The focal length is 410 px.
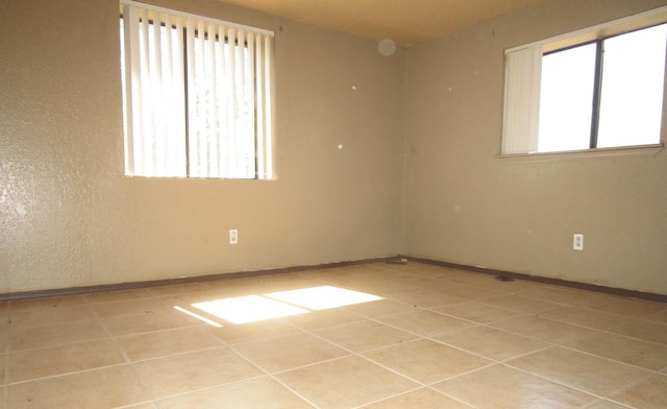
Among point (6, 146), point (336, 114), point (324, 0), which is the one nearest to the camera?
point (6, 146)

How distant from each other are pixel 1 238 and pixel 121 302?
2.81ft

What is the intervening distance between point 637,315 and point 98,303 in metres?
3.27

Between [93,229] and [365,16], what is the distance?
9.09 ft

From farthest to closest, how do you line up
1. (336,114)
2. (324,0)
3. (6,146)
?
1. (336,114)
2. (324,0)
3. (6,146)

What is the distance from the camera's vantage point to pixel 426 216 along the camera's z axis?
4230 mm

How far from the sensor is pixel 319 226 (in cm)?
388

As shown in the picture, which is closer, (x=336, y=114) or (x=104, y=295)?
(x=104, y=295)

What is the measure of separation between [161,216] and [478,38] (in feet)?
10.4

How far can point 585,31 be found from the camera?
119 inches

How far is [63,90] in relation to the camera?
2.74 m

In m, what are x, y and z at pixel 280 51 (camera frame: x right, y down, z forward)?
(-0.47, -1.35, 3.59)

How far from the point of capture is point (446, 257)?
13.2 feet

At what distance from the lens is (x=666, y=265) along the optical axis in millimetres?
2654

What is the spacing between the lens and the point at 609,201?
2.91 m

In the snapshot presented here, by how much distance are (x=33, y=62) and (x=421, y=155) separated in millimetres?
3347

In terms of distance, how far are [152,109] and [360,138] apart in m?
1.97

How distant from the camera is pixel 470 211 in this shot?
3.81 metres

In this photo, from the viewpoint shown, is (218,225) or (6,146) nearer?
(6,146)

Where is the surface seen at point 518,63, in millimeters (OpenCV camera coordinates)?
(1573, -1201, 3445)

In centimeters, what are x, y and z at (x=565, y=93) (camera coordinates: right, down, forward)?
(184, -88, 321)

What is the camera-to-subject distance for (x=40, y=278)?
106 inches

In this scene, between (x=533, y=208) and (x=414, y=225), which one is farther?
(x=414, y=225)
